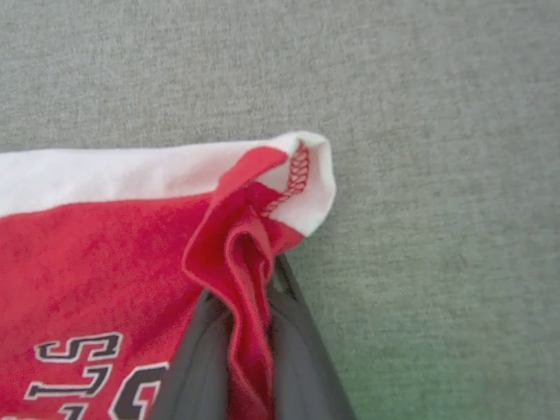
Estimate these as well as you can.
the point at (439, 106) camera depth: 11.4 centimeters.
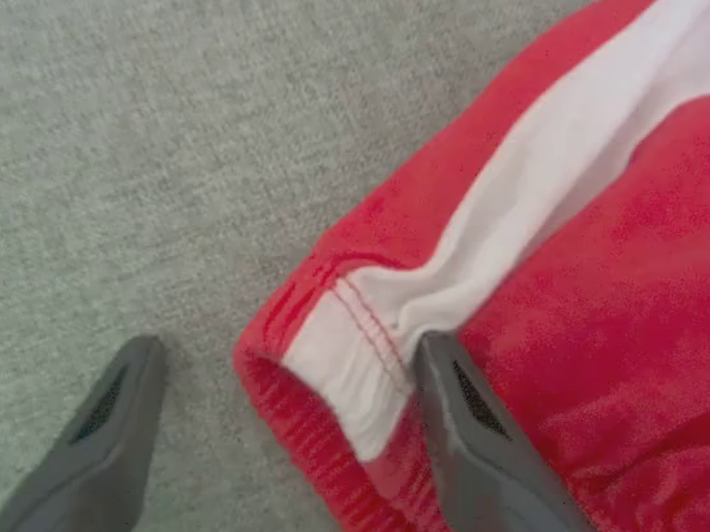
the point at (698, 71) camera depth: 12.1 centimeters.
